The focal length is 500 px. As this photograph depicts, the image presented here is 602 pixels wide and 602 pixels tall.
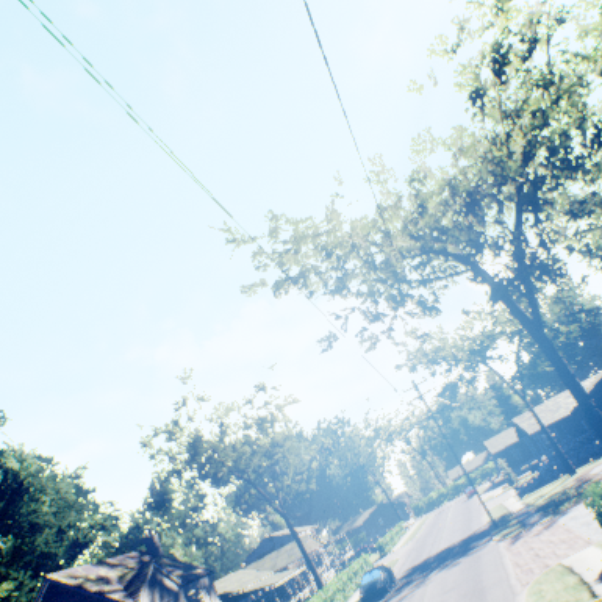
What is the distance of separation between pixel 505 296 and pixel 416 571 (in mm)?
24105

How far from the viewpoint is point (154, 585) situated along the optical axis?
3424 cm

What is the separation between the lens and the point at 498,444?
73.6 meters

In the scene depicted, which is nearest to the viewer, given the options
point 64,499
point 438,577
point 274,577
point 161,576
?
point 438,577

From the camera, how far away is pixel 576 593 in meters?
13.0

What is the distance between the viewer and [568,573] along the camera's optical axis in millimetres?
15112

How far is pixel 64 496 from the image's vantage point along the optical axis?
225 ft

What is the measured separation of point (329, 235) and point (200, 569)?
103 ft

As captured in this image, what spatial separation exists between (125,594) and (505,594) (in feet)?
86.3

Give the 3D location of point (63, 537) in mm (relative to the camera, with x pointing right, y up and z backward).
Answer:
(-31948, -32596, -67901)

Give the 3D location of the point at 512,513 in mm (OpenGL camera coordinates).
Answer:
(16032, -16166, -34840)

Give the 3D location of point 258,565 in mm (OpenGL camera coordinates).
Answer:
(-5382, -35522, -63714)

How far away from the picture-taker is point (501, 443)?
73.5 m

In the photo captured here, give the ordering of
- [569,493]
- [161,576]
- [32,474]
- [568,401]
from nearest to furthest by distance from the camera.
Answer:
[569,493] → [161,576] → [568,401] → [32,474]

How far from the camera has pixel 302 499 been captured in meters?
49.3

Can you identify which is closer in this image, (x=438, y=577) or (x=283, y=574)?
(x=438, y=577)

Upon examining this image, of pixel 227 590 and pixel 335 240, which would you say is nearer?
pixel 335 240

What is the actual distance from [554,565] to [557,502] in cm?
1532

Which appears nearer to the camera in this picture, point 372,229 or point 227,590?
point 372,229

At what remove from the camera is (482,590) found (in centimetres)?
1894

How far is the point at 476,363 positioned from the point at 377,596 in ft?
82.9

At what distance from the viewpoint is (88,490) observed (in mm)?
71980

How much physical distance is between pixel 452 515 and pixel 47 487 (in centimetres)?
5179
